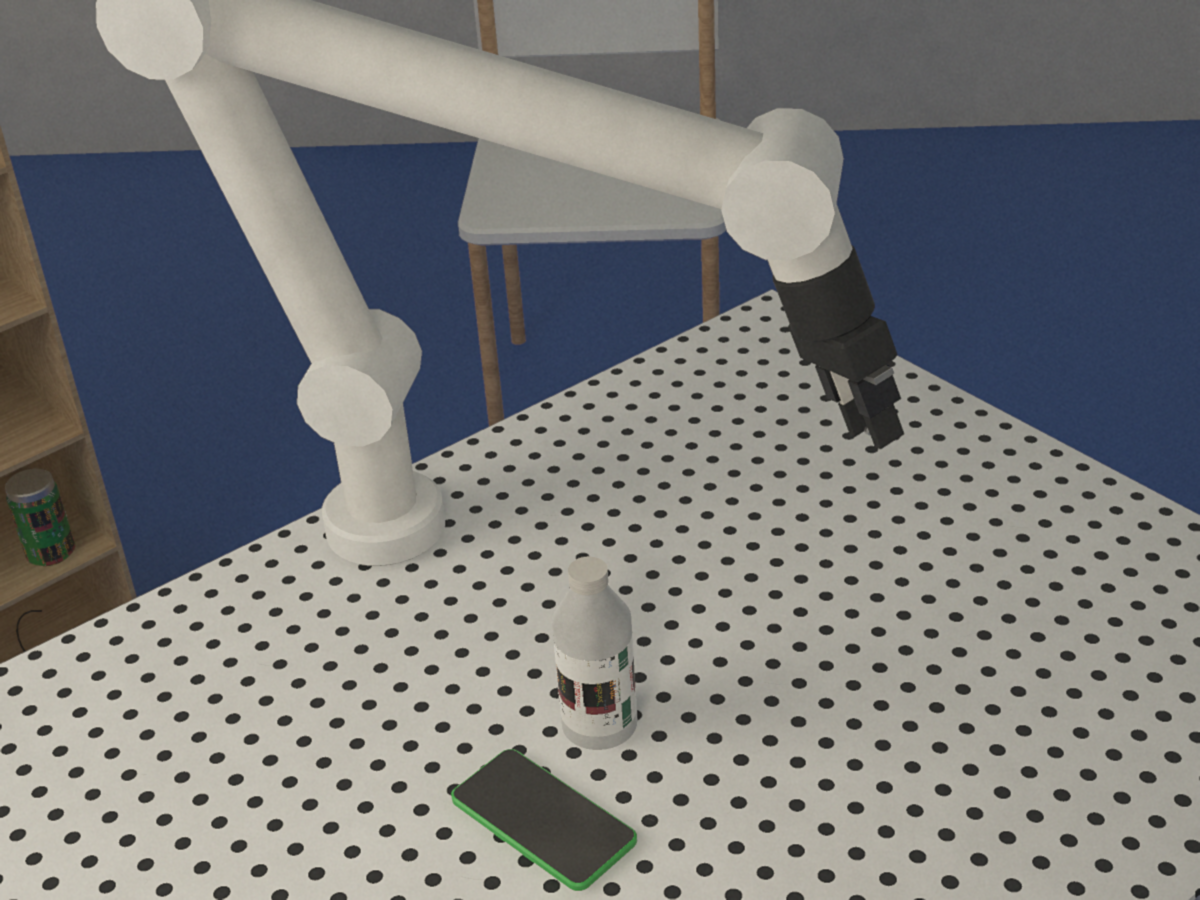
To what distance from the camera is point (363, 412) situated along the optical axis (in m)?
1.426

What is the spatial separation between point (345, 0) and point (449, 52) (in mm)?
2700

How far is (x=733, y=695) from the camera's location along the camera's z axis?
4.463 ft

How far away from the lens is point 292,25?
125.3cm

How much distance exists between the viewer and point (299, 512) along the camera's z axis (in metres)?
2.842

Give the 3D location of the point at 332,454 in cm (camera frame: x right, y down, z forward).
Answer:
(-48.2, 0.8, 297.7)

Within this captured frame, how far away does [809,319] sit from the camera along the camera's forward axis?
4.308 feet

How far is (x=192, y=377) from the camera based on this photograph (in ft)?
10.540

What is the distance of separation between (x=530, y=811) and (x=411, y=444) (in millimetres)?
1776

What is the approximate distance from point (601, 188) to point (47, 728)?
1607mm

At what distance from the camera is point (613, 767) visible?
4.275 ft

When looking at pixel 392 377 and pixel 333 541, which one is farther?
pixel 333 541

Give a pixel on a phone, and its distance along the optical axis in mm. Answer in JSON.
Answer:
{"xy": [544, 819], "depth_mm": 1253}

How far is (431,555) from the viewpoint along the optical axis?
1.530 meters

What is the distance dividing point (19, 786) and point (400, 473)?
16.38 inches

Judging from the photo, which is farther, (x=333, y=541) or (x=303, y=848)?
(x=333, y=541)

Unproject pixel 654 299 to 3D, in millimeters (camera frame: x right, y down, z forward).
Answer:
(111, -306, 3356)

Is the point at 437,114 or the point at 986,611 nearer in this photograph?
the point at 437,114
